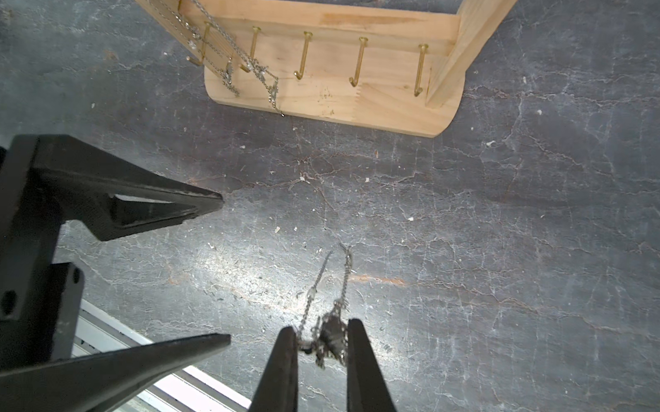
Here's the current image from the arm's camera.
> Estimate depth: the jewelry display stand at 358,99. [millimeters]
260
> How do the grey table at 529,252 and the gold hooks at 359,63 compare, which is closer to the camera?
gold hooks
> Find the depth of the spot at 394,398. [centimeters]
26.9
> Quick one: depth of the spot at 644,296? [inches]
9.6
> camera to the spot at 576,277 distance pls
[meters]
0.249
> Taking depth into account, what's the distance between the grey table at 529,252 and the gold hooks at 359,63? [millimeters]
212
